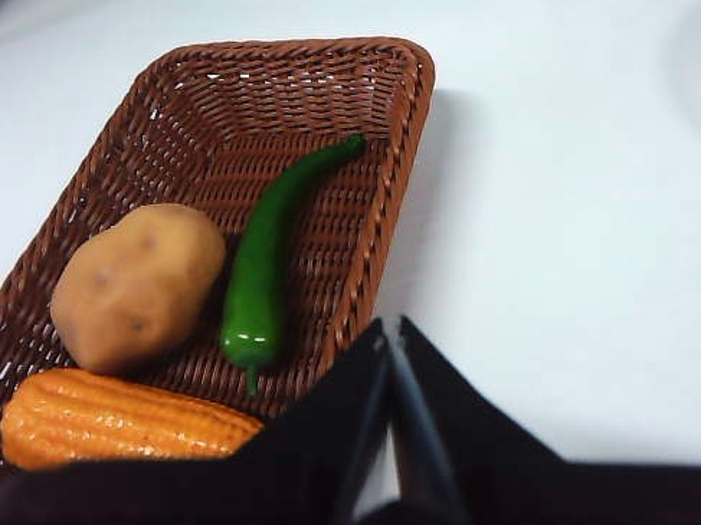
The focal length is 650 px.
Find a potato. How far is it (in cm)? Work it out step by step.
Location: (131, 289)
Endpoints: (105, 232), (178, 344)
Apparent span = √((178 - 105)² + (344 - 232)²) = 134 px
Real span ≈ 6.6 cm
Distance from the camera = focal length · real span / apparent span = 650 · 6.6 / 134 = 32.0 cm
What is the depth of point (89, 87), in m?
0.546
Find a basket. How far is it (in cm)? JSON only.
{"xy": [212, 121], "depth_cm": 44.2}
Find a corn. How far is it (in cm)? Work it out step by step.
Location: (68, 413)
Endpoints: (1, 422), (224, 407)
Apparent span = √((224 - 1)² + (422 - 407)²) = 224 px
Real span ≈ 9.6 cm
Distance from the camera = focal length · real span / apparent span = 650 · 9.6 / 224 = 27.9 cm
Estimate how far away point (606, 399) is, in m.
0.297
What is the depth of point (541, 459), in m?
0.074
